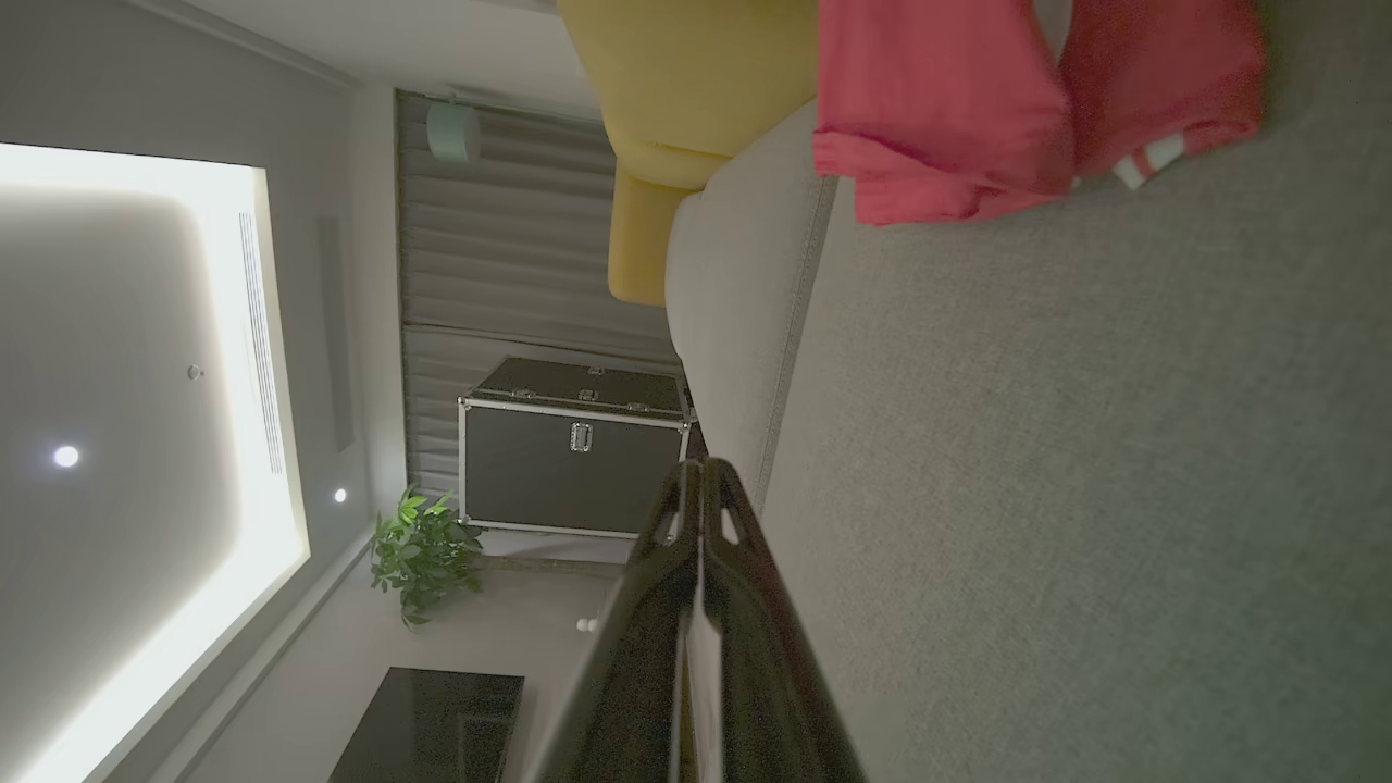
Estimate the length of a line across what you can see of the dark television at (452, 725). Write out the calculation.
Physical size: about 70.9 cm
Opposite edges: (358, 725), (512, 725)
Size in pixels = 512 - 358 = 154 px
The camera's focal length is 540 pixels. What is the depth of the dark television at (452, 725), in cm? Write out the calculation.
Depth = focal length * physical size / size in pixels = 540 * 70.9 / 154 = 248.6 cm
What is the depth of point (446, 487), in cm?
406.4
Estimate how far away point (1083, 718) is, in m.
0.135
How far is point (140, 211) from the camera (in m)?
2.056
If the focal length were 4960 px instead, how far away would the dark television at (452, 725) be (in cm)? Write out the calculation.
Depth = focal length * physical size / size in pixels = 4960 * 70.9 / 154 = 2283.5 cm
